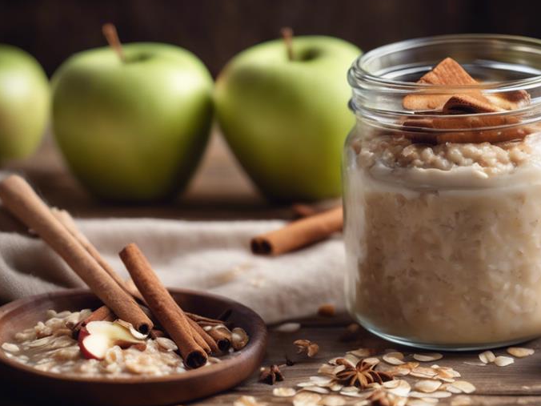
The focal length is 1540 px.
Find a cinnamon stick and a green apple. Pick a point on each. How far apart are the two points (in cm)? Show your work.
Cinnamon stick: at (69, 249), depth ≈ 60.6 cm
Green apple: at (290, 115), depth ≈ 74.7 cm
Difference across the image ≈ 10.3 cm
Depth difference = 74.7 - 60.6 = 14.1 cm
Straight-line distance = sqrt(difference across the image^2 + depth difference^2) = sqrt(10.3^2 + 14.1^2) = 17.5 cm
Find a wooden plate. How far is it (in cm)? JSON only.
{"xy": [116, 387], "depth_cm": 52.0}
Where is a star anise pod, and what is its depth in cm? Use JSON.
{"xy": [360, 374], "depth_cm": 54.8}
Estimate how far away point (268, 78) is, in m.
0.750
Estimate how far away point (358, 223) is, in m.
0.574
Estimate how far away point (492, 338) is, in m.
0.564
